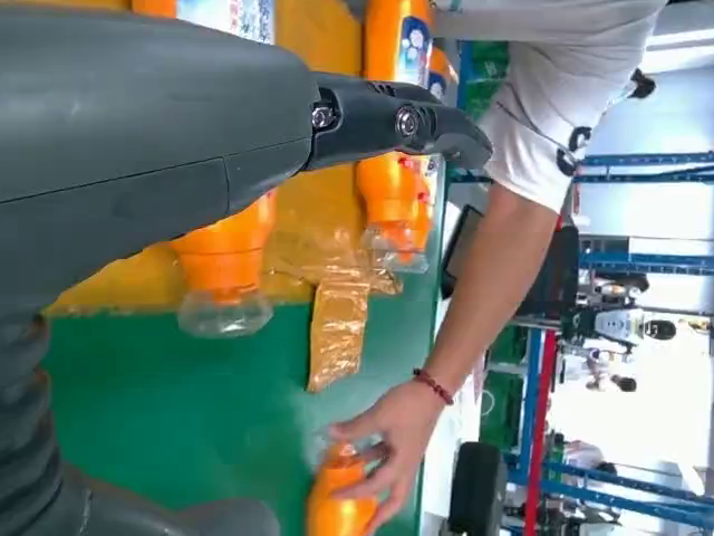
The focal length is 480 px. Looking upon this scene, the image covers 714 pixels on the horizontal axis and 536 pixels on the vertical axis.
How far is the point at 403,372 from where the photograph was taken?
0.772m

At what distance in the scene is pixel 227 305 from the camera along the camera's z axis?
13.25 inches

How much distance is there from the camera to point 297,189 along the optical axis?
0.469 meters

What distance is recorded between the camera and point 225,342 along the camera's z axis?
0.402 metres

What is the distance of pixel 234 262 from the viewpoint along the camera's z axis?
0.330 metres
